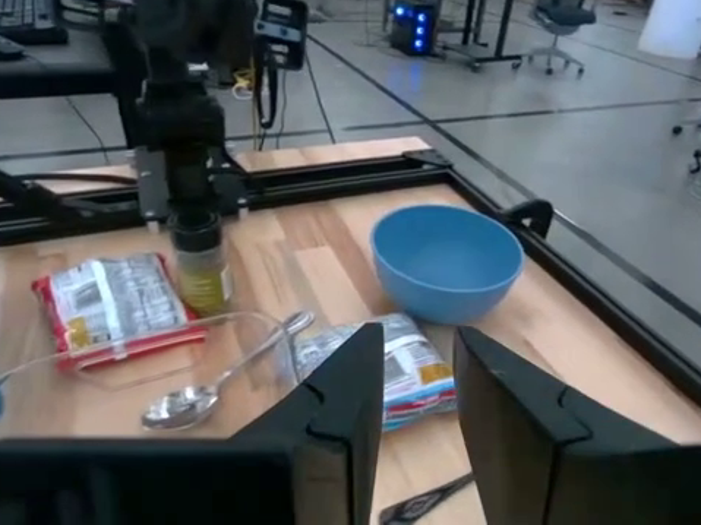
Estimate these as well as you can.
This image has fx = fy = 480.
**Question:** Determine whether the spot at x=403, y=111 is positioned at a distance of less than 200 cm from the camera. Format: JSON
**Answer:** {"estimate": false}

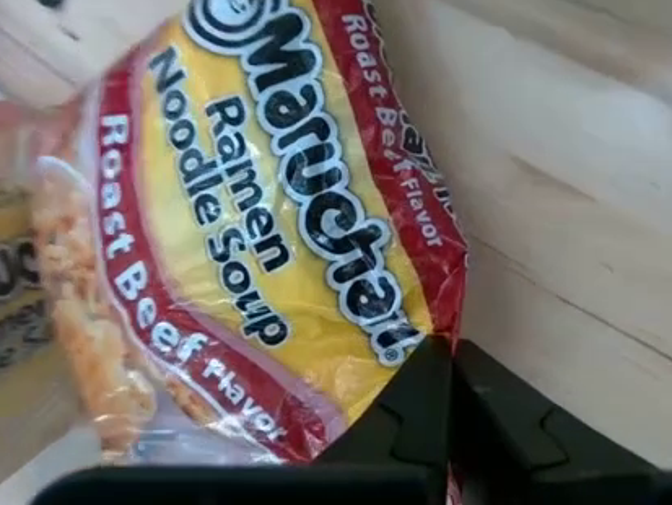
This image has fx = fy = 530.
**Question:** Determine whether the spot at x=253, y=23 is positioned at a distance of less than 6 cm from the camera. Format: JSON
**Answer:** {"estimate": false}

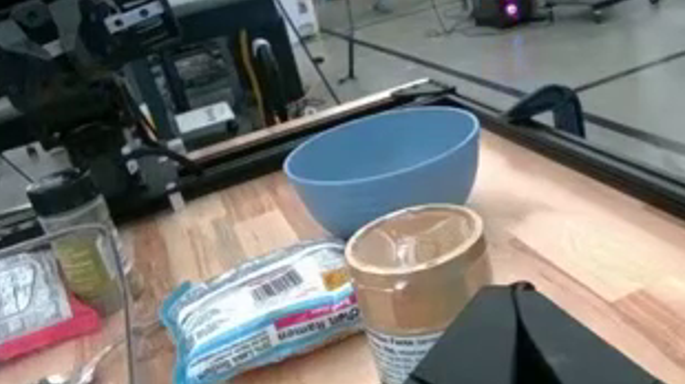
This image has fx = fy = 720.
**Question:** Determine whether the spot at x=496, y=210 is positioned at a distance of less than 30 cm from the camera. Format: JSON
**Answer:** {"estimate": false}

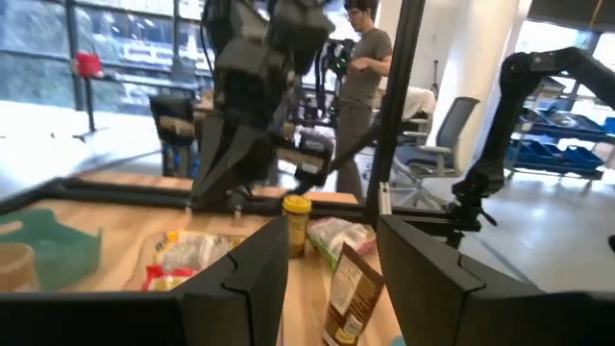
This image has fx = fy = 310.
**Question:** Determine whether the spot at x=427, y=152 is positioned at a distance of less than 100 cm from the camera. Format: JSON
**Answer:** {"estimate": false}

